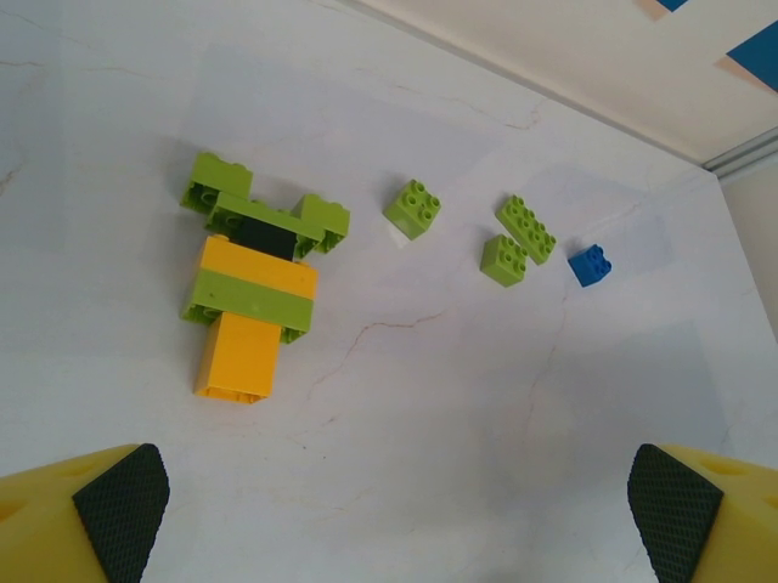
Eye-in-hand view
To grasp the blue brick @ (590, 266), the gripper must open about 3.4 centimeters.
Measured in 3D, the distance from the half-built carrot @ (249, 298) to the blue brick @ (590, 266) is 34.0 centimeters.
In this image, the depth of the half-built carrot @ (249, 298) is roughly 24.6 centimeters.
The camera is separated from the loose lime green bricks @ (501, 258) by 38.5 centimeters.
